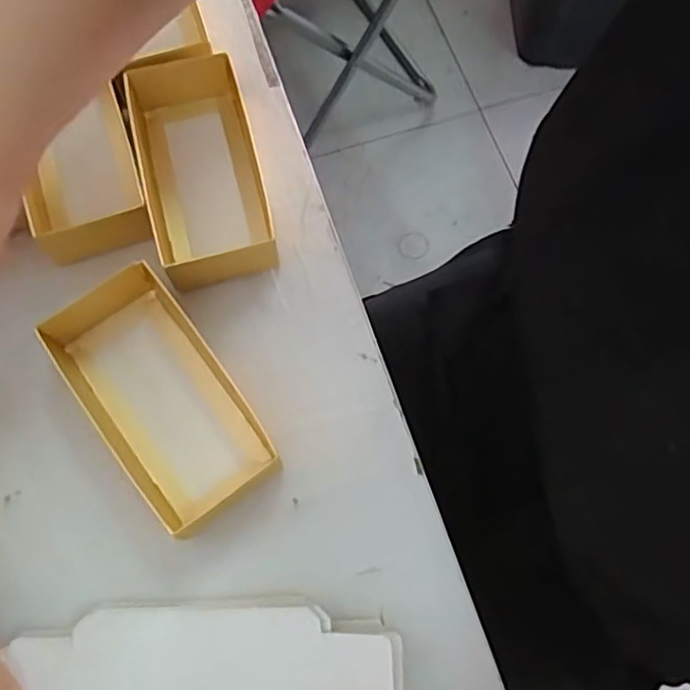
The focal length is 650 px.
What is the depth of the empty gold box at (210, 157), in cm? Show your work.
Edges: (174, 60), (224, 280)
Physical size: about 11.8 cm
Size in pixels = sqrt((224 - 174)^2 + (280 - 60)^2) = 226 px
Depth = focal length * physical size / size in pixels = 650 * 11.8 / 226 = 33.9 cm
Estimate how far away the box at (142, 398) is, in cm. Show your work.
Edges: (87, 293), (232, 501)
Physical size: about 11.8 cm
Size in pixels = sqrt((232 - 87)^2 + (501 - 293)^2) = 254 px
Depth = focal length * physical size / size in pixels = 650 * 11.8 / 254 = 30.2 cm
